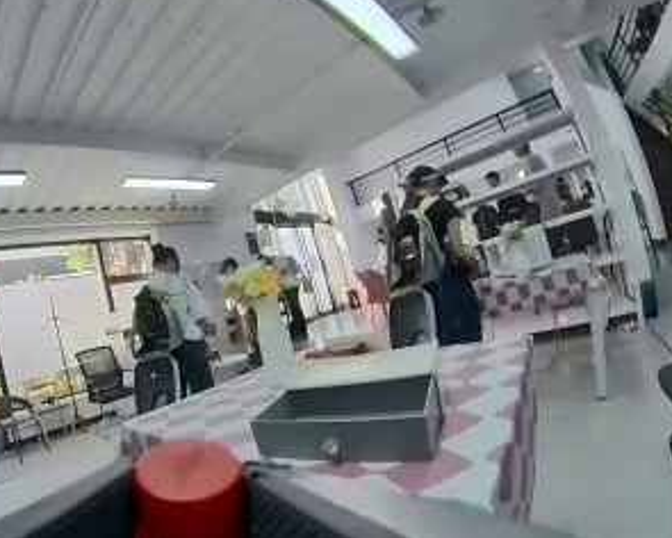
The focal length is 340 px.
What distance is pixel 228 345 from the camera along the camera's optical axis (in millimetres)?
4649

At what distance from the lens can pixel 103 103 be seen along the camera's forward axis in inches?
88.05

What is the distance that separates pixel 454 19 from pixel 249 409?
3.716 metres

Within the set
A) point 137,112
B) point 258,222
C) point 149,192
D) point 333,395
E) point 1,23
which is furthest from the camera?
point 258,222

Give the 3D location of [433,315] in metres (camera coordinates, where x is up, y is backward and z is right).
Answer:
(-0.222, -1.790, 0.484)

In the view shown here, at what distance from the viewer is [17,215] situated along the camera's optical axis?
303.3cm

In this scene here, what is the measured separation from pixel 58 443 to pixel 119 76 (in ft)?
12.426

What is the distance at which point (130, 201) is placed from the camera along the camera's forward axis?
14.050 feet

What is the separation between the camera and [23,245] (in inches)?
127.33

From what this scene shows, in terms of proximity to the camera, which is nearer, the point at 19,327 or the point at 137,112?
the point at 137,112

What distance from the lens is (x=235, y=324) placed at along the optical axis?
4.687 metres

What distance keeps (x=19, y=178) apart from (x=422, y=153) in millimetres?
8100

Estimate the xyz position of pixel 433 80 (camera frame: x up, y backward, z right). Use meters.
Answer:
(2.159, -4.067, 1.268)

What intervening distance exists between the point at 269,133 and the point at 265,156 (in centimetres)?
48.5

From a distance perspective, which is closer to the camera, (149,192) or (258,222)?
(149,192)

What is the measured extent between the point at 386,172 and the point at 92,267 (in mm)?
6154

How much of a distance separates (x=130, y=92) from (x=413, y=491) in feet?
10.110

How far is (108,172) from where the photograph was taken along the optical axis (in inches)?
128.80

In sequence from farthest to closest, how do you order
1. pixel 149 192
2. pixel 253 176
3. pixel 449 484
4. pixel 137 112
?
pixel 253 176 → pixel 149 192 → pixel 137 112 → pixel 449 484

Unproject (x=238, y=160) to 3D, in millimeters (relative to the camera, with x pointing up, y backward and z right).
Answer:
(1333, -4003, -1114)

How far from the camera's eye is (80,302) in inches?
148.47

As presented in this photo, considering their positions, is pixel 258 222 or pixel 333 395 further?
pixel 258 222

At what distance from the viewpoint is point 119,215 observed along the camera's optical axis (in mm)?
4288
